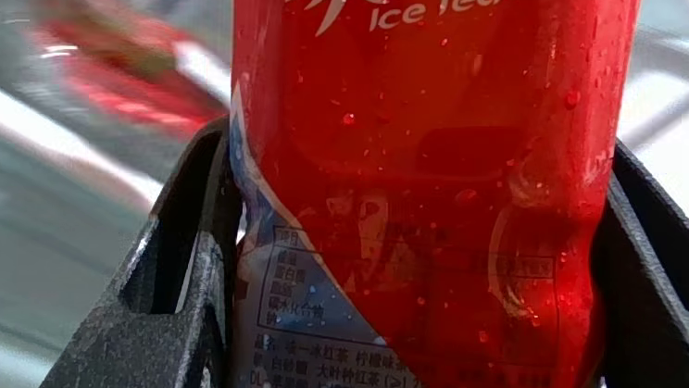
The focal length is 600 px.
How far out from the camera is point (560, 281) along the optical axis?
7.7 centimetres

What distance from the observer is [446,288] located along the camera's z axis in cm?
7.6

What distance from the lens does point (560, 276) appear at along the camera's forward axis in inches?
3.03

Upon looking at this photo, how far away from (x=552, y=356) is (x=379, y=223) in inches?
1.06

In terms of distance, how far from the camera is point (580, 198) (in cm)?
7.5

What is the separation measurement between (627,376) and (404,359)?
0.100 ft

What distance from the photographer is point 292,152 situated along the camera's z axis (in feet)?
0.256

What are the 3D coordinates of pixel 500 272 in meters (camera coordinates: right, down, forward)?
(0.019, 0.010, 0.075)

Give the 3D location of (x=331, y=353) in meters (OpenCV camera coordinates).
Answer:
(-0.002, 0.020, 0.079)

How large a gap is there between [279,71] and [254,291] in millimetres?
30

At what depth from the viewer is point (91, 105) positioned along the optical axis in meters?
0.197

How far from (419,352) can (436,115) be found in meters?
0.030

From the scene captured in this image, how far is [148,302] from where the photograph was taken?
0.270 feet

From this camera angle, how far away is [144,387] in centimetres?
6.8

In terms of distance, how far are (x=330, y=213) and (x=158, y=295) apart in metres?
0.027

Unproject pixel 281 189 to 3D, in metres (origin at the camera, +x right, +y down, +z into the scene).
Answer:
(-0.008, -0.001, 0.080)

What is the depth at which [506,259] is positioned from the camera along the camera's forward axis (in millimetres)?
75
